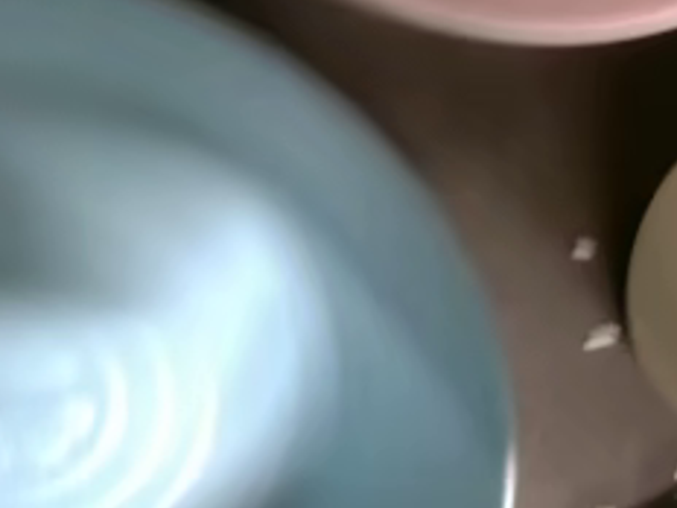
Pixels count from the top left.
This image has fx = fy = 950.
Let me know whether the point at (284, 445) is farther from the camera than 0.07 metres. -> Yes.
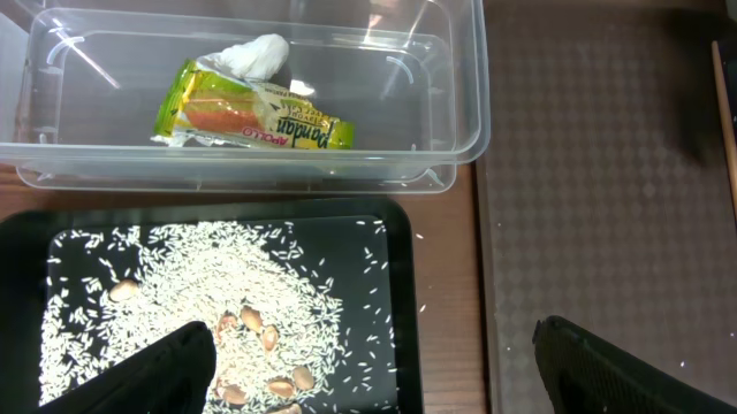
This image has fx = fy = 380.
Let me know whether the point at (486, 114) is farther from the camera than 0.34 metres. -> No.
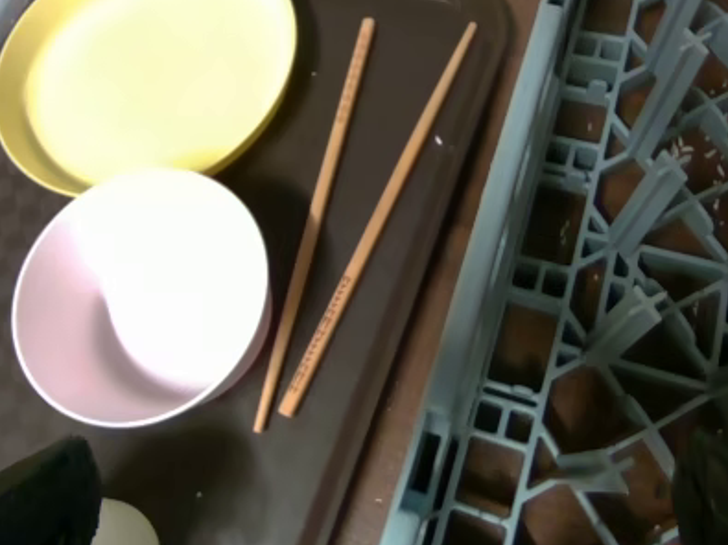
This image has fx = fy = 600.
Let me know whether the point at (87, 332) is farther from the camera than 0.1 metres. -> Yes.
